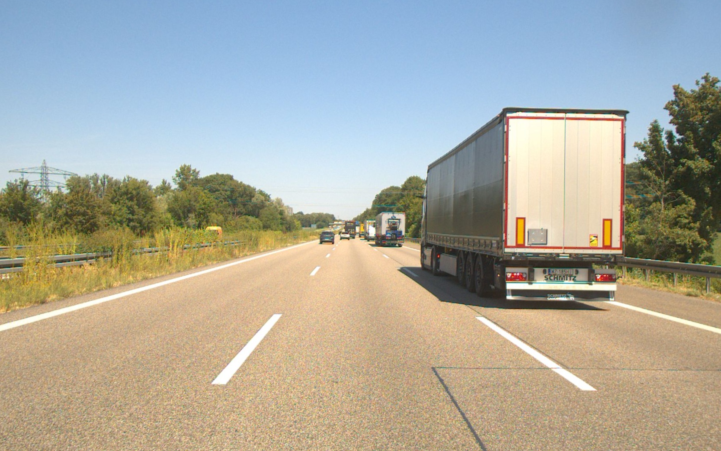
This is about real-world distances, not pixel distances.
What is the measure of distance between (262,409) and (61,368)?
298cm

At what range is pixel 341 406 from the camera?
6.30 m

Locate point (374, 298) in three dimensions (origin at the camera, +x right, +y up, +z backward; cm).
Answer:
(33, -166, -1661)

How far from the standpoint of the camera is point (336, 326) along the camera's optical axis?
11721mm

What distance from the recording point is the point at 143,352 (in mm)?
8961

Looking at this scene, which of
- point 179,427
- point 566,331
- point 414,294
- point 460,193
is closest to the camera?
point 179,427

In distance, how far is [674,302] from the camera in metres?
16.8

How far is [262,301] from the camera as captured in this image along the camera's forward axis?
15638mm

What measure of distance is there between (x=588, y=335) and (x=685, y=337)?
59.0 inches

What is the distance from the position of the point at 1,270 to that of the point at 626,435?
14.4 m

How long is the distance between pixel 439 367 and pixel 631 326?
5.48 metres

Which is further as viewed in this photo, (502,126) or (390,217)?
(390,217)

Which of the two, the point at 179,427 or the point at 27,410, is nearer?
the point at 179,427

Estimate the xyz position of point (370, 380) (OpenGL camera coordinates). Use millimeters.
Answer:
(112, -1580, -7494)

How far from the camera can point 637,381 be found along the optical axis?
748 cm

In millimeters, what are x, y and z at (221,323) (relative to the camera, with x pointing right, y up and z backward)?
(-2371, -1585, -11937)

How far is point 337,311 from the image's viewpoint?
1385 cm

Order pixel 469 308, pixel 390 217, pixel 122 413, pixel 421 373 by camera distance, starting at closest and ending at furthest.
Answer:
pixel 122 413, pixel 421 373, pixel 469 308, pixel 390 217

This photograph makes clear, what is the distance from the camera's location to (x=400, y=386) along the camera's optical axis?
23.5 ft

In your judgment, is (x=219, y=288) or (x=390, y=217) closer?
(x=219, y=288)

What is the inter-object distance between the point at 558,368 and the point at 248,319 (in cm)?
603

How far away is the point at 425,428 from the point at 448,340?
4.73m

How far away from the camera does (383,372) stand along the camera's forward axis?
7843mm
